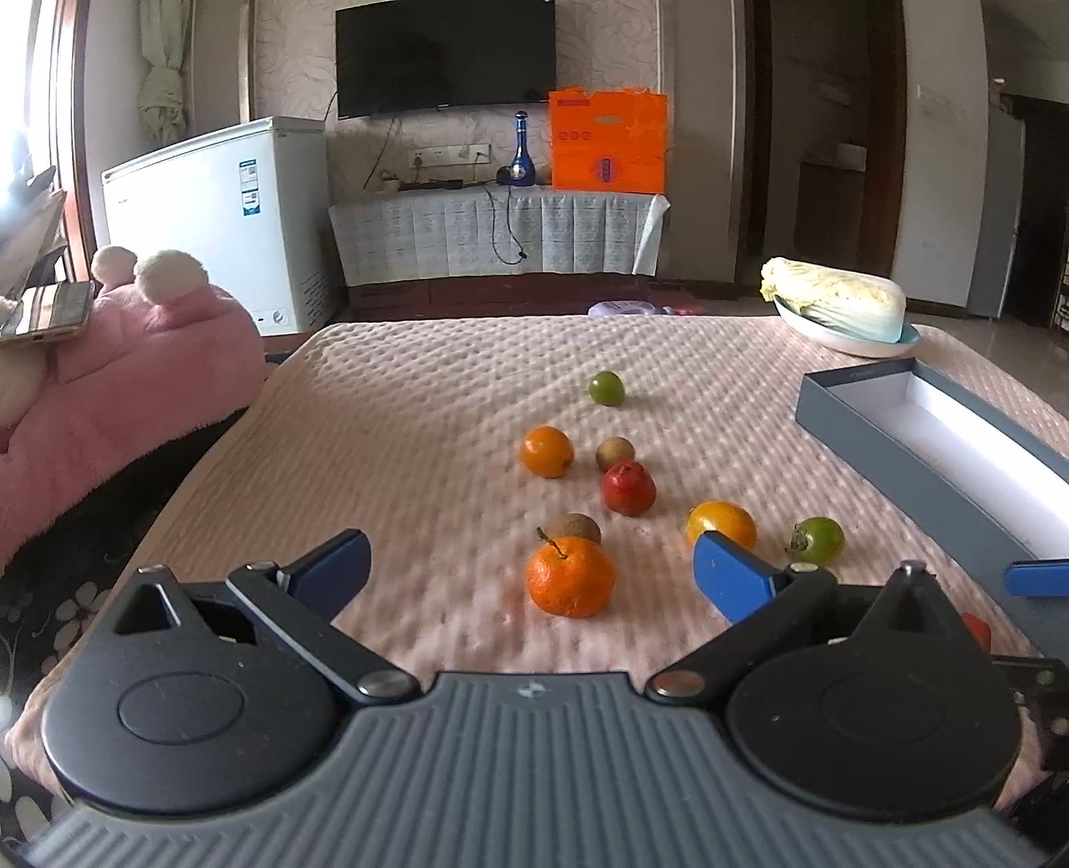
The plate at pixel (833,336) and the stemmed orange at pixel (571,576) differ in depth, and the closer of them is the stemmed orange.
